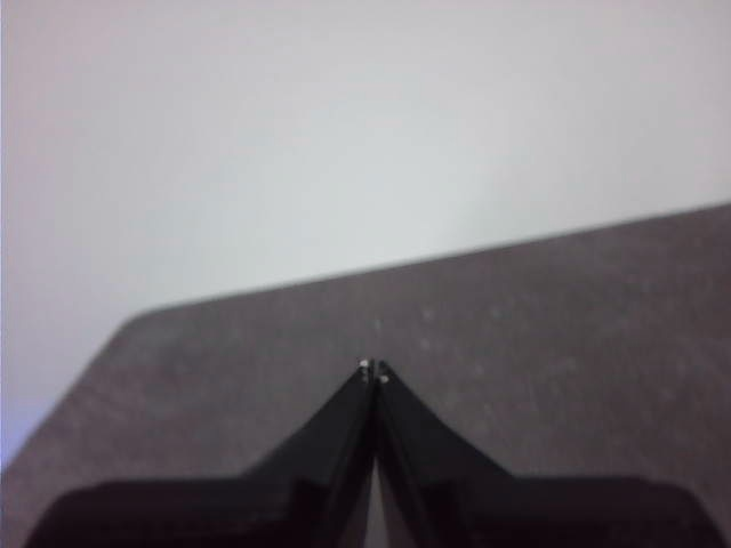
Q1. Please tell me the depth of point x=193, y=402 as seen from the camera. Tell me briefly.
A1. 56.3 centimetres.

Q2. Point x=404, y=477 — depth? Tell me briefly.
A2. The depth is 8.4 centimetres.

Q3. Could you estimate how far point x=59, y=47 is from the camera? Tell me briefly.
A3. Approximately 69.8 centimetres.

